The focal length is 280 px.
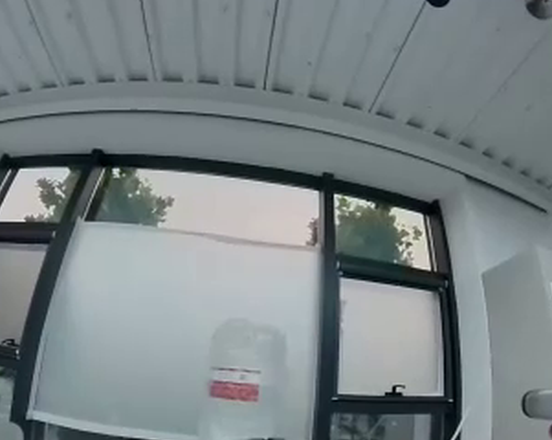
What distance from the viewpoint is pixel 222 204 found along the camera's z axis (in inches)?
76.56

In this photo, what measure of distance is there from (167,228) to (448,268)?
1944mm

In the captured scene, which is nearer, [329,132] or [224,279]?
[224,279]

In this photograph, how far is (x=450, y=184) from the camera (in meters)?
2.066

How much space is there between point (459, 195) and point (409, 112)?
0.701m

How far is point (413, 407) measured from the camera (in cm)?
129.2

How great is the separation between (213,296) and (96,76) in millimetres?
1764

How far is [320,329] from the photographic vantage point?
146.5 cm

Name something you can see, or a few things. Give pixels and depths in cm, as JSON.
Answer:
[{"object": "bottle", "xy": [244, 378], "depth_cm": 75.0}]

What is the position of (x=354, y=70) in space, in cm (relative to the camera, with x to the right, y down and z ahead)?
(48.7, -96.2, 175.8)

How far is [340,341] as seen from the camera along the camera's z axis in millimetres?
1471

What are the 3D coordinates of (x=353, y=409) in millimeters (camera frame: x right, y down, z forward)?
(446, 1011, 1251)

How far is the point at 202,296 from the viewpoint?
5.008 feet

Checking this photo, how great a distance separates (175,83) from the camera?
1.870 m

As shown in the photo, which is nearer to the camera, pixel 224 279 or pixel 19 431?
pixel 19 431

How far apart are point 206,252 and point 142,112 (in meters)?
1.045

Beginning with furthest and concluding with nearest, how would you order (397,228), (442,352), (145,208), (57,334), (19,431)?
(397,228) → (145,208) → (442,352) → (57,334) → (19,431)

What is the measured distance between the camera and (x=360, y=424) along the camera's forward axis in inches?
53.50
